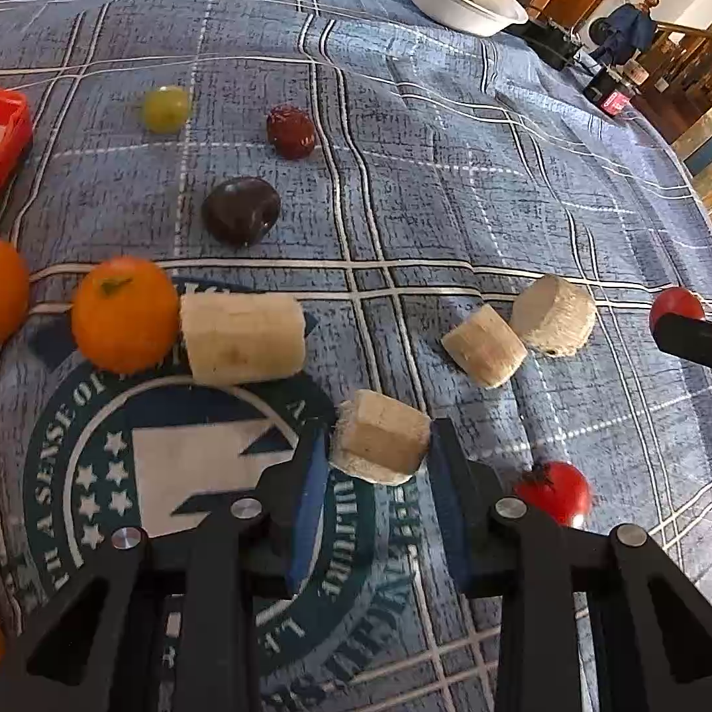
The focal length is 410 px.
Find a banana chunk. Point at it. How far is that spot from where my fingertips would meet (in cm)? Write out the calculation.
Where the fingertips would meet: at (376, 432), depth ~ 13.1 cm
Banana chunk: at (240, 338), depth ~ 11.0 cm
Ahead = object depth - fingertip depth = 11.0 - 13.1 = -2.1 cm
Right of the fingertips ~ -3.8 cm
Down from the fingertips ~ -3.1 cm
Total distance = sqrt(ahead**2 + right**2 + down**2) = sqrt((-2.1)**2 + (-3.8)**2 + (-3.1)**2) = 5.3 cm
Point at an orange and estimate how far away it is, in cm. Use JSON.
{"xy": [126, 305], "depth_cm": 9.8}
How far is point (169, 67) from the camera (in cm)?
17.3
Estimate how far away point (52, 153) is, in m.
0.130
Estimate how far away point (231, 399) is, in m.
0.125
